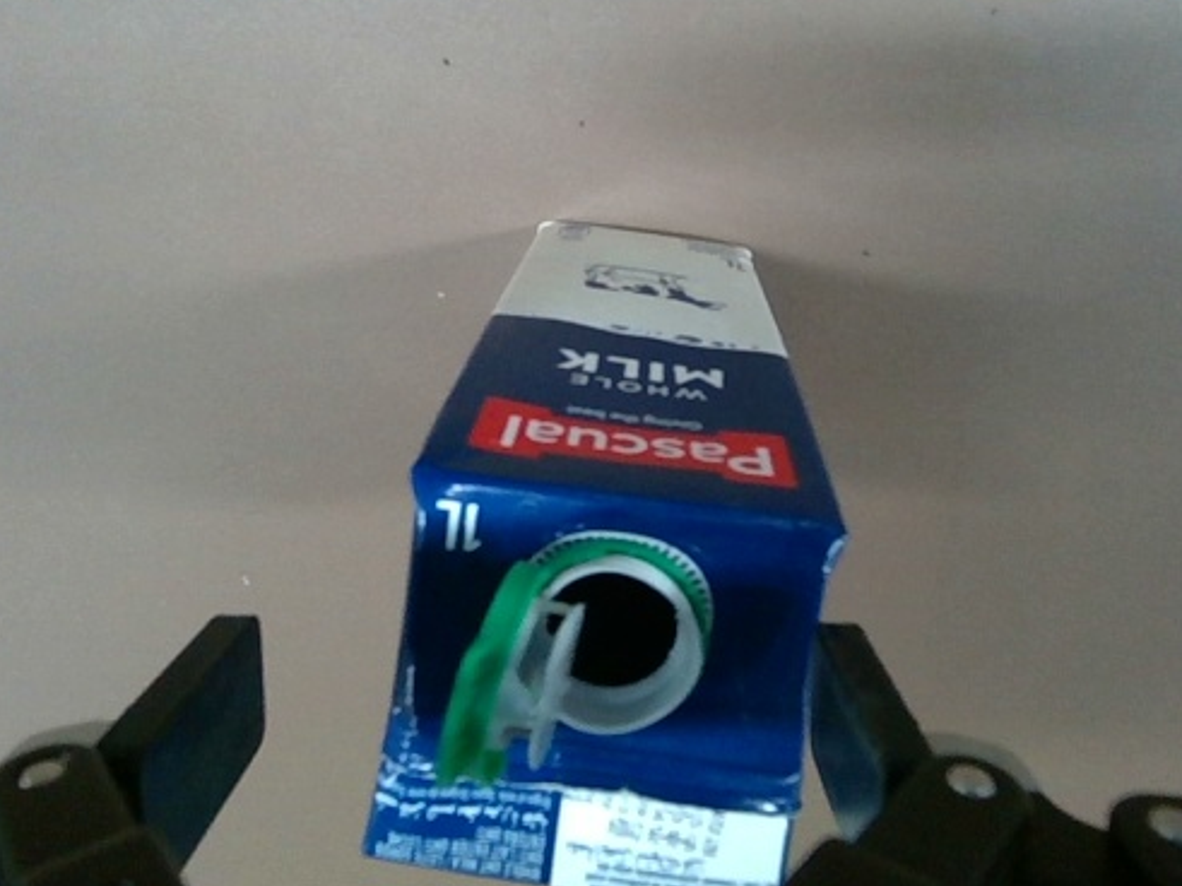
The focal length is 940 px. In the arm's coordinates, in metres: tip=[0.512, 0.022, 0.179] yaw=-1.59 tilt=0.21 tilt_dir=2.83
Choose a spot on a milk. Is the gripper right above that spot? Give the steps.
Milk: pixel (627, 530)
Spot straight below the gripper: (538, 673)
Gap right in the picture ≈ 0.016 m
Gap up in the picture ≈ 0.035 m
Picture right, in the arm's axes = (cos(yaw), sin(yaw)) = (cos(-1.59), sin(-1.59)) = (-0.019, -1.000)
Picture up, in the arm's axes = (-sin(yaw), cos(yaw)) = (1.000, -0.019)
Move = gap right × picture right + gap up × picture up = 0.016 × (-0.019, -1.000) + 0.035 × (1.000, -0.019) = (0.035, -0.017) m
Target = tip + move = (0.512, 0.022) + (0.035, -0.017) = (0.547, 0.005) m
Distance to move = √(0.035² + (-0.017)²) = 0.039 m
Lined up (within 0.02 m)? 0.039 ≥ 0.02, so no
